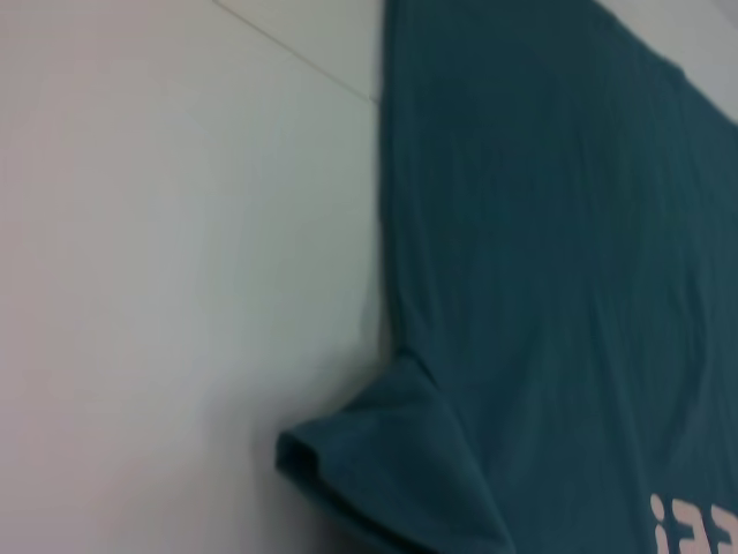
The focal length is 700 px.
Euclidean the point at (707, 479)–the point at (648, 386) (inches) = 2.5
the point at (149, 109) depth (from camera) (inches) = 10.7
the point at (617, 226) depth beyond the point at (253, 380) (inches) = 8.7
